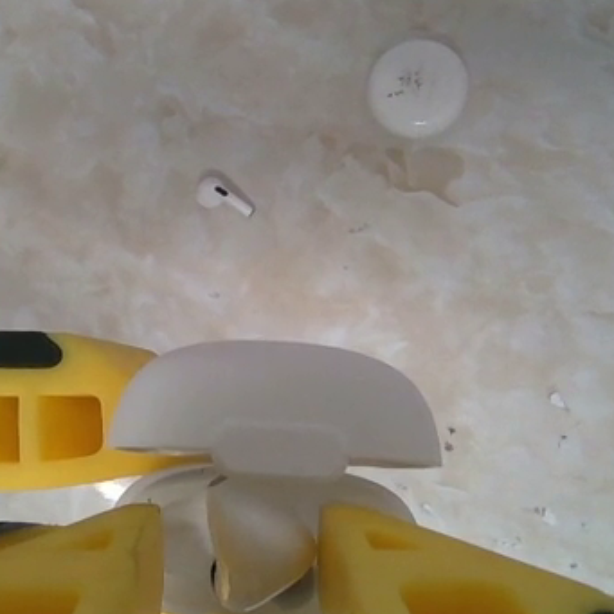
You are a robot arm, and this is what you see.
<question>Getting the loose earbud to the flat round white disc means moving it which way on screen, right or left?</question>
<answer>right</answer>
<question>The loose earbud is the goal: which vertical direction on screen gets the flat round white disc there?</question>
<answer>down</answer>
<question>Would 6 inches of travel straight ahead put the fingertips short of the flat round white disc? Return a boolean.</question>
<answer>true</answer>
